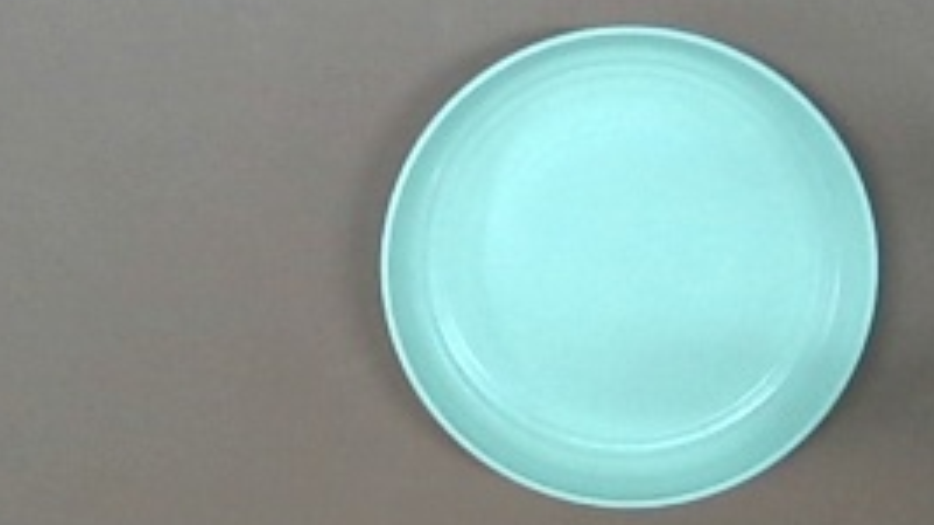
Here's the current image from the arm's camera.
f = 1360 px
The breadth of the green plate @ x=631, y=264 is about two hundred millimetres.
